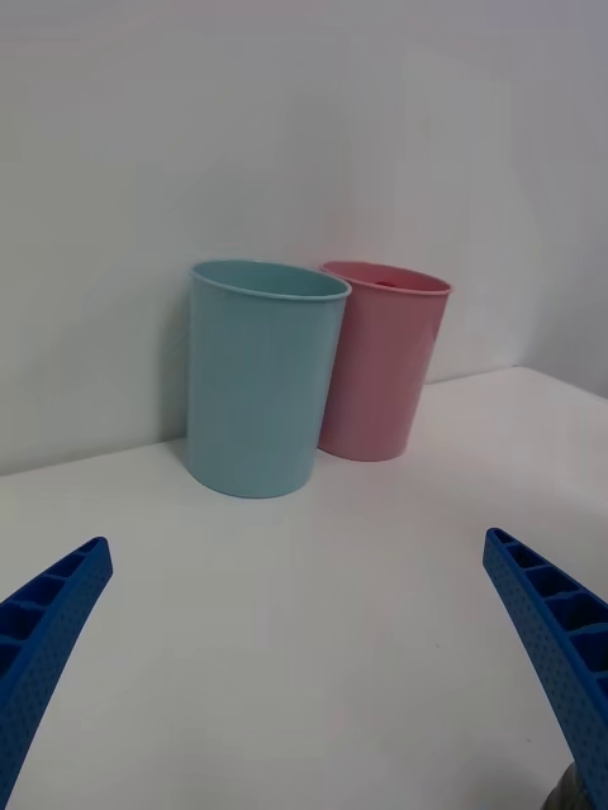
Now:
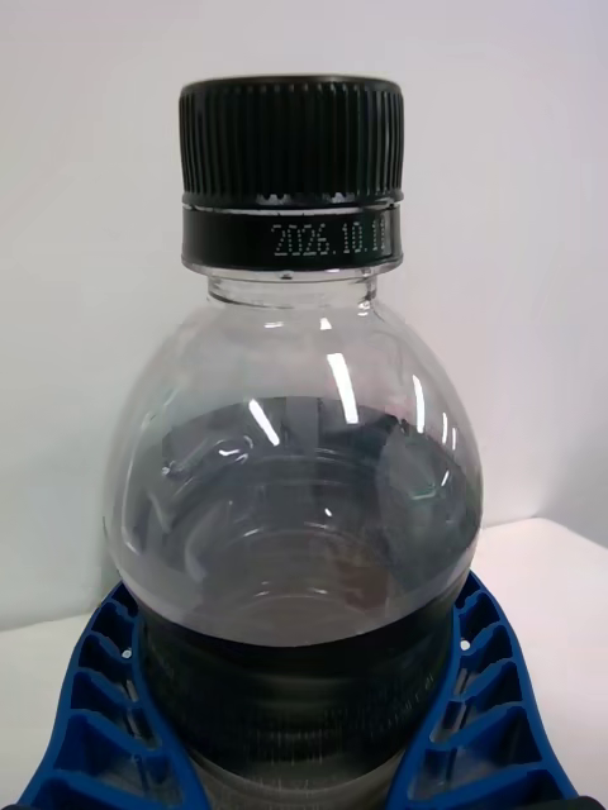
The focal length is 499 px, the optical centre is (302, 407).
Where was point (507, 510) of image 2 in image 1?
[490, 358]
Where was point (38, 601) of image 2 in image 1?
[115, 432]
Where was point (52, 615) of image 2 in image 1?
[126, 444]
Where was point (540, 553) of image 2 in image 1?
[518, 390]
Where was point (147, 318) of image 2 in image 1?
[177, 182]
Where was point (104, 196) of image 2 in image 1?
[132, 68]
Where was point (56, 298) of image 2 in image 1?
[103, 166]
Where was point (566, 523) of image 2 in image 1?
[544, 371]
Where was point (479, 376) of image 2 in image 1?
[461, 230]
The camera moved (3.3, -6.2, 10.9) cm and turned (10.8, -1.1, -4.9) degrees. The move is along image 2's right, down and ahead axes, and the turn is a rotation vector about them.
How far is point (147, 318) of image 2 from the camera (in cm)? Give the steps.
Same point in image 1: (177, 182)
Lens distortion: small
Without the rotation = (177, 182) rotated by (-10.8, 1.1, 4.9) degrees = (209, 280)
Shift in x = 209 - 147 = 62 px
Pixels from centre = 209 - 302 = -93 px
Depth = (focal length * move right - pixels from centre * move ahead) / shift = (499 * 3.3 - (-93) * 10.9) / 62 = (1646.7 - (-1013.7)) / 62 = 2660.4 / 62 = 42.9 cm
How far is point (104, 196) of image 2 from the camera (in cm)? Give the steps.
Same point in image 1: (132, 68)
Lens distortion: small
Without the rotation = (132, 68) rotated by (-10.8, 1.1, 4.9) degrees = (182, 181)
Shift in x = 182 - 104 = 78 px
Pixels from centre = 182 - 302 = -120 px
Depth = (focal length * move right - pixels from centre * move ahead) / shift = (499 * 3.3 - (-120) * 10.9) / 78 = (1646.7 - (-1308)) / 78 = 2954.7 / 78 = 37.9 cm
